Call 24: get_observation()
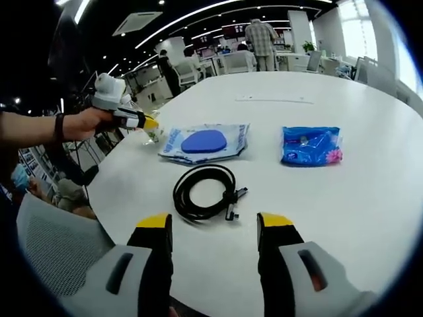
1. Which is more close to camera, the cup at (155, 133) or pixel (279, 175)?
pixel (279, 175)
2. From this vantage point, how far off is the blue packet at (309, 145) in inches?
8.3
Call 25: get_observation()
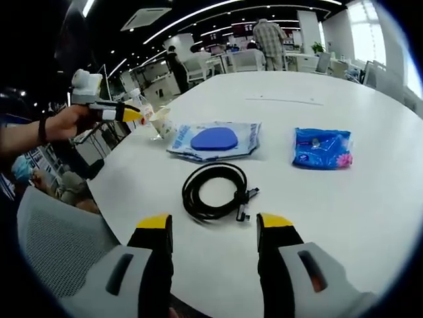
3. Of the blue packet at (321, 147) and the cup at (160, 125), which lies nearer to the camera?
blue packet
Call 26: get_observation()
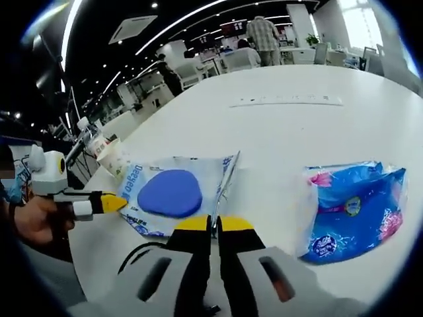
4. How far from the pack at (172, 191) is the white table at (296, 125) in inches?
8.6
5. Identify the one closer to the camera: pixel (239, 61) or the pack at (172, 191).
pack at (172, 191)
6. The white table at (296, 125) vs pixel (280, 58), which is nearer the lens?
white table at (296, 125)
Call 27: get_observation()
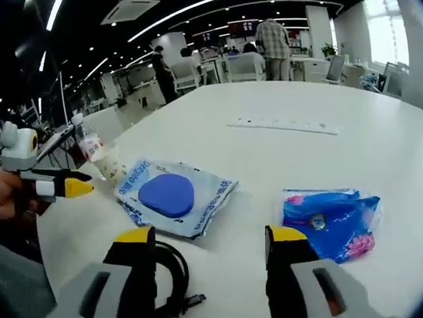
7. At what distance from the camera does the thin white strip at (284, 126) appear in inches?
14.2
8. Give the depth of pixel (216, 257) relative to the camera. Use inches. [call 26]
4.1
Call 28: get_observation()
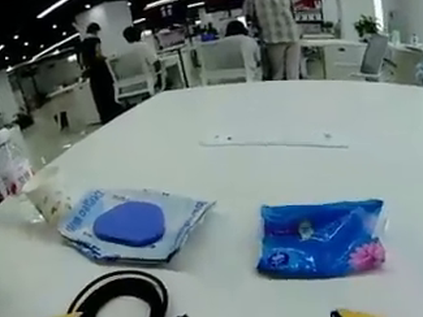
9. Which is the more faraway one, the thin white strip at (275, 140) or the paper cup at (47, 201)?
thin white strip
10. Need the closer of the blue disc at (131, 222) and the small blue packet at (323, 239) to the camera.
small blue packet
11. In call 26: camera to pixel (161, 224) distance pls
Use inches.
5.7
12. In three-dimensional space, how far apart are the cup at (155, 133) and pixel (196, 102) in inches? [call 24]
12.0
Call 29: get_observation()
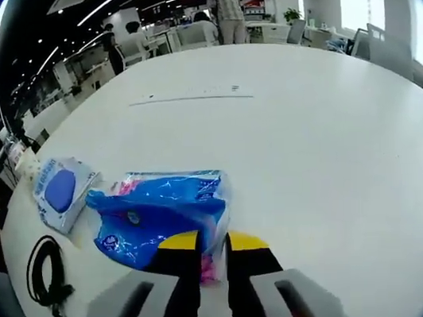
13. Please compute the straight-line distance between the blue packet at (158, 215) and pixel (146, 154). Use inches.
5.0
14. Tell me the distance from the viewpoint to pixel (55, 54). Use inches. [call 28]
196.8
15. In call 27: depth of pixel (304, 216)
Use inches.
5.5
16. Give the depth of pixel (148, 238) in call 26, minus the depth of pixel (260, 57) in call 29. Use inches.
-12.7
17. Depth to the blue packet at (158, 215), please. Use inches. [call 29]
4.5
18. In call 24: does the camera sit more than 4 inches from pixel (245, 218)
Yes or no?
Yes.
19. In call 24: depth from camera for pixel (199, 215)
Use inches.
7.2
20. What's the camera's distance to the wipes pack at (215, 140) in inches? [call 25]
11.9
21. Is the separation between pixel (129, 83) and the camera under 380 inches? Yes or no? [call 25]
Yes.
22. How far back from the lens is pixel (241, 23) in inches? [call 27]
83.9
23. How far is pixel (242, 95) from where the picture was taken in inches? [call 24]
20.2
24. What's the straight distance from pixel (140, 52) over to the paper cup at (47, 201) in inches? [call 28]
108.1
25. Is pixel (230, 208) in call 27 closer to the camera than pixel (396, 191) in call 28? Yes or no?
Yes.
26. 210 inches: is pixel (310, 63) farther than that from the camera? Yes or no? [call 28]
No.
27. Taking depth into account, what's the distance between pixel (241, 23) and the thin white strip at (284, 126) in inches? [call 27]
116.0
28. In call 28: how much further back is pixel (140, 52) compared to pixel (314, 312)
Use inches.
101.2
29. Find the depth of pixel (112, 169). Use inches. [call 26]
8.7
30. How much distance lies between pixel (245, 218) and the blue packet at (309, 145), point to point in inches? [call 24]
6.7
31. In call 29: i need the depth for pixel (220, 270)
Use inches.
4.2
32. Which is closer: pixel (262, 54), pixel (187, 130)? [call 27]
pixel (187, 130)
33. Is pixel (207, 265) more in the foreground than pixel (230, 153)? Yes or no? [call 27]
Yes.
